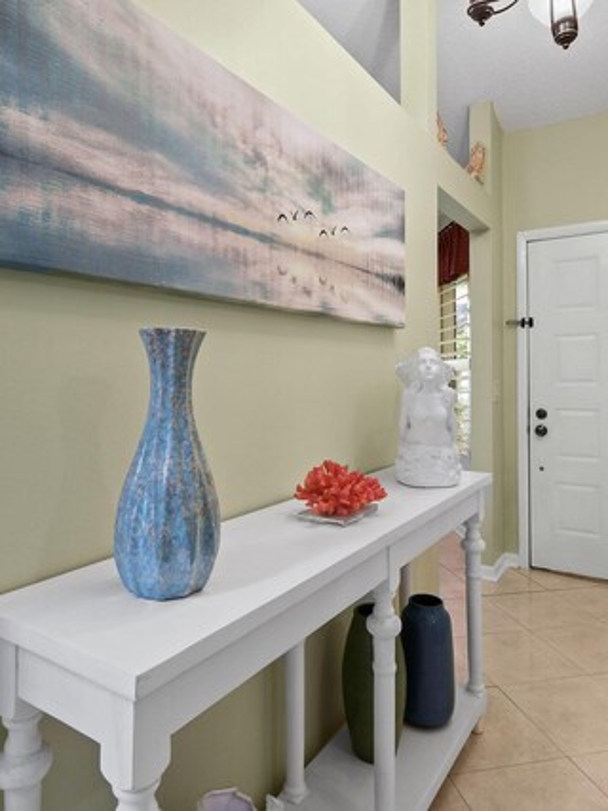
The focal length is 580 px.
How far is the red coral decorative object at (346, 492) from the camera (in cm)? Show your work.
Edge pixels: (295, 492), (386, 492)
True span ≈ 19.2 cm
Span in the image = 386 − 295 = 91 px
Depth = focal length × true span ÷ span in the image = 580 × 19.2 ÷ 91 = 122.4 cm
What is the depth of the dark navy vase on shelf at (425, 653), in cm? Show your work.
Edge pixels: (426, 593), (430, 730)
True span ≈ 39.8 cm
Span in the image = √((430 − 426)² + (730 − 593)²) = 137 px
Depth = focal length × true span ÷ span in the image = 580 × 39.8 ÷ 137 = 168.5 cm
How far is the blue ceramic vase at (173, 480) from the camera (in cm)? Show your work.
Edge pixels: (167, 326), (167, 601)
True span ≈ 37.9 cm
Span in the image = 601 − 326 = 275 px
Depth = focal length × true span ÷ span in the image = 580 × 37.9 ÷ 275 = 79.9 cm
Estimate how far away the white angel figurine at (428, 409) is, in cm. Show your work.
Edge pixels: (429, 347), (428, 487)
True span ≈ 39.1 cm
Span in the image = √((429 − 428)² + (487 − 347)²) = 140 px
Depth = focal length × true span ÷ span in the image = 580 × 39.1 ÷ 140 = 162.0 cm
